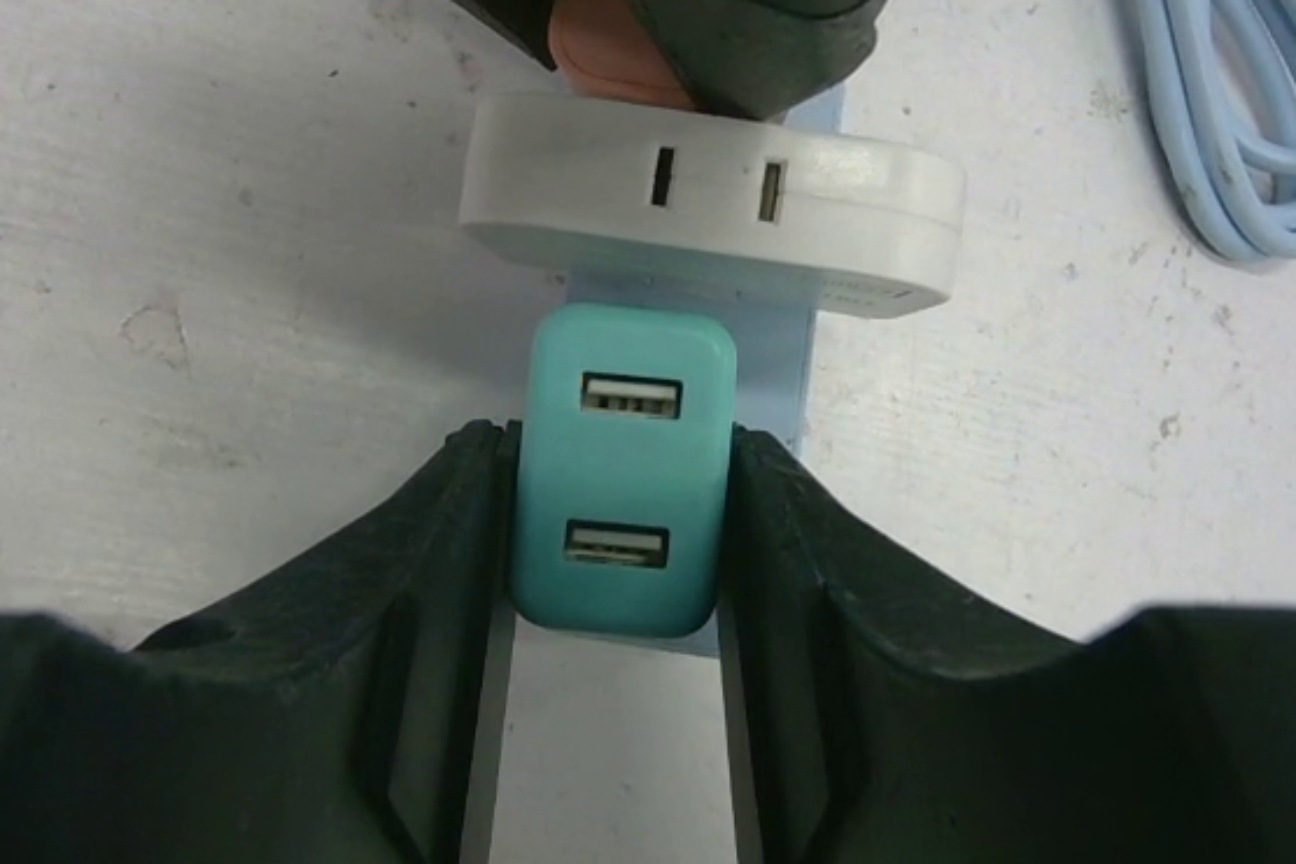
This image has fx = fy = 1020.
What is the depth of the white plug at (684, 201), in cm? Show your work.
Physical size ≈ 6.3 cm
Edges: (467, 170), (958, 241)
Size in pixels = √((958 - 467)² + (241 - 170)²) = 496 px
Depth = focal length × physical size / size in pixels = 1020 × 6.3 / 496 = 13.0 cm
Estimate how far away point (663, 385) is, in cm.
12.8
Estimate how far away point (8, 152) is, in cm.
17.1
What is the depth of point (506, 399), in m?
0.194
